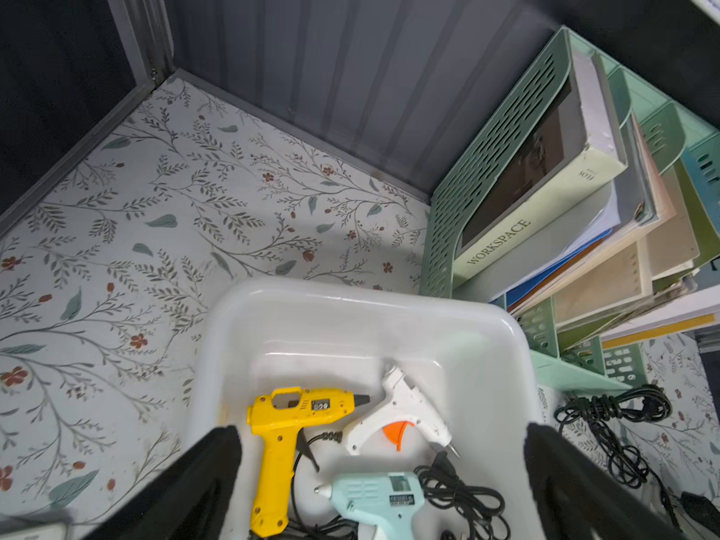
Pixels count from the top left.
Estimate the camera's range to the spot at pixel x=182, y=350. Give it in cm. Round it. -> ~33cm
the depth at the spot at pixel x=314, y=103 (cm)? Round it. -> ~49cm
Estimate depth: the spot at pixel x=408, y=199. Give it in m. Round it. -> ~0.51m
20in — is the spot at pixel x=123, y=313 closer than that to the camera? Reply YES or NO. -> YES
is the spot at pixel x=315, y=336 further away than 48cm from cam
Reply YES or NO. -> NO
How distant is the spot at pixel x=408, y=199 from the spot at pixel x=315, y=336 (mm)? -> ~285mm
